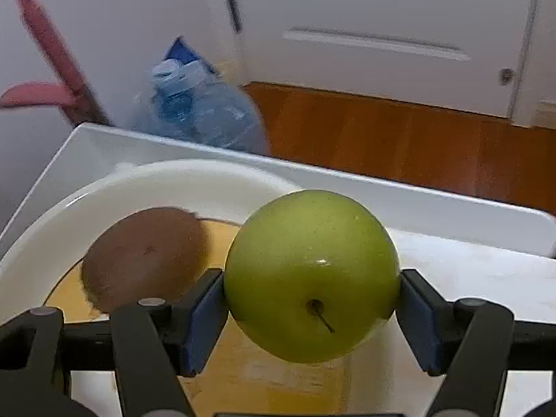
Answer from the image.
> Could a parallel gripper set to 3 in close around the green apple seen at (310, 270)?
yes
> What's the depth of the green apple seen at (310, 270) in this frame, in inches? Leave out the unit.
4.5
